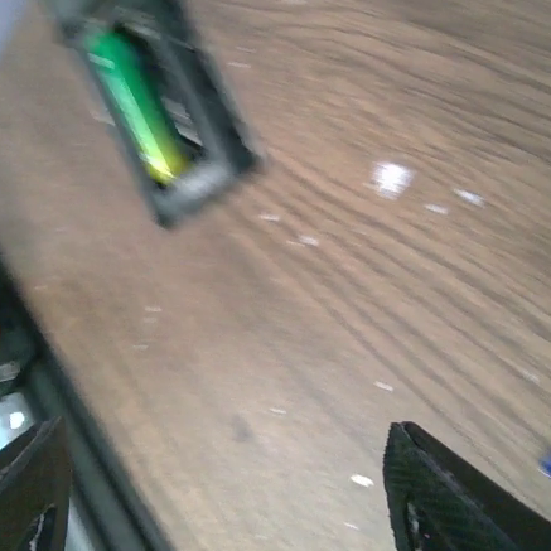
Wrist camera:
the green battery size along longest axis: 4 cm
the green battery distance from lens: 12 cm
